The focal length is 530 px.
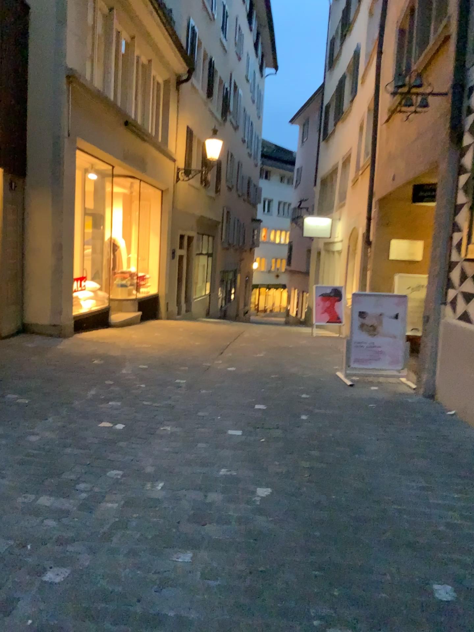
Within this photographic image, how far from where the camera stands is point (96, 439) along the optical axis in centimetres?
350

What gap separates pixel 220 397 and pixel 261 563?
259 cm

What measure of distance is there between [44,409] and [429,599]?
118 inches

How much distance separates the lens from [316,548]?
2.31 m

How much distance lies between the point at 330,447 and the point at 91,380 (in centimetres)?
244

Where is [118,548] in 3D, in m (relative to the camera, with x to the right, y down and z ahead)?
(-0.51, 1.03, 2.26)

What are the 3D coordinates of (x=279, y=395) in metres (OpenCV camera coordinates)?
(0.41, 0.81, 4.97)

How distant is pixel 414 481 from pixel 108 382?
2926 millimetres

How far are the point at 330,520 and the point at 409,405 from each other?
248cm

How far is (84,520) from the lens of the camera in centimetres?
247

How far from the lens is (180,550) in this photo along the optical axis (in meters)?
2.26

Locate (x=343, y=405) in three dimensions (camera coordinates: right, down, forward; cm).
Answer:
(96, 86, 470)

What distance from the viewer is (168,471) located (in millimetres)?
3074

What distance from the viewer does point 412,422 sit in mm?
4246

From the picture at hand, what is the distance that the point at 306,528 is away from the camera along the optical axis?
8.13 ft

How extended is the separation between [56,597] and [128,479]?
102cm

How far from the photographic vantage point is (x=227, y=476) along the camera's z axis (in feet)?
9.97

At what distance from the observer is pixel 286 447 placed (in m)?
3.56
